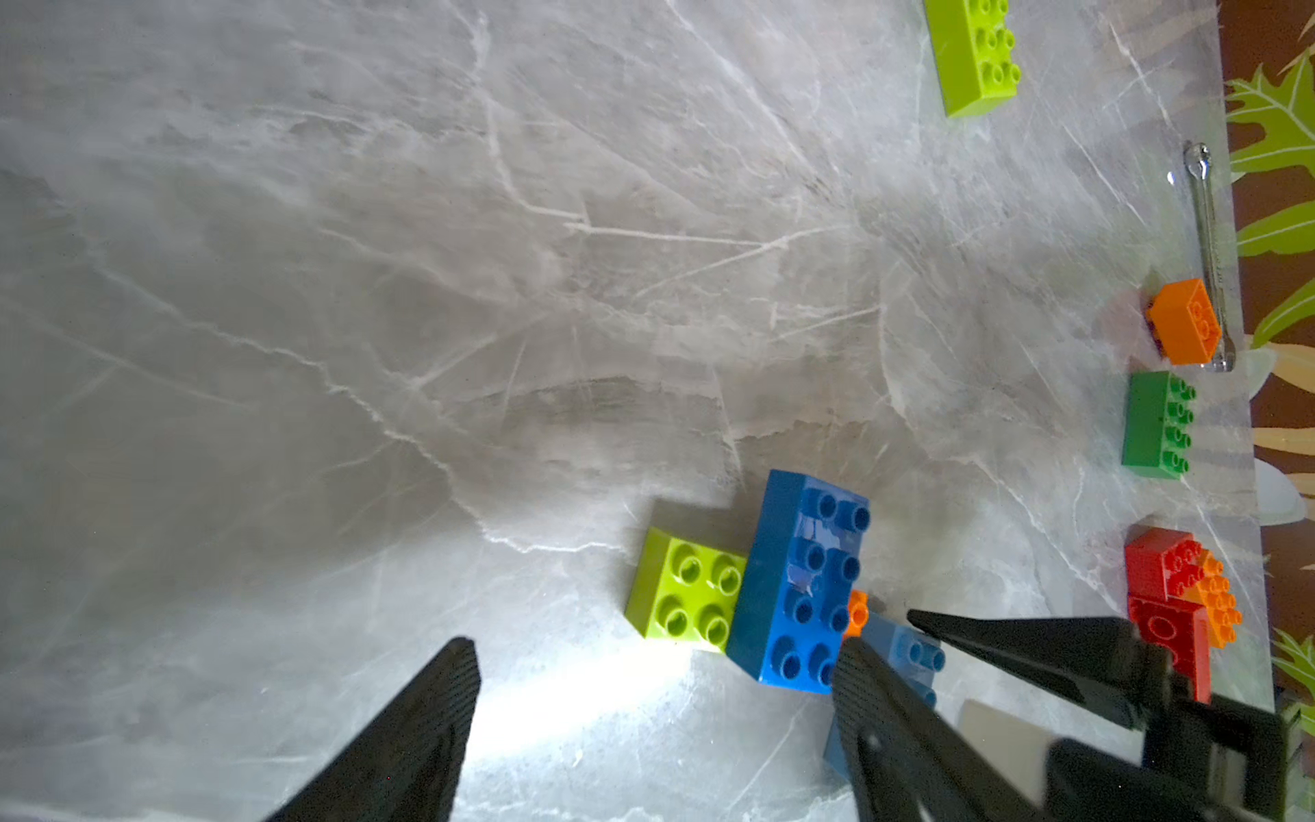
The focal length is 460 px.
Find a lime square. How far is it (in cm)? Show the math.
Position in the image: (687, 590)
Endpoints: (634, 578), (735, 606)
Size in the image = √((735 - 634)² + (606 - 578)²) = 105 px
Physical size ≈ 3.7 cm
Depth = focal length · physical size / size in the image = 460 · 3.7 / 105 = 16.2 cm
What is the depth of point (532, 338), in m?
0.156
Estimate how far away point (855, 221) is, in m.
0.220
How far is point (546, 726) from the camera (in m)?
0.155
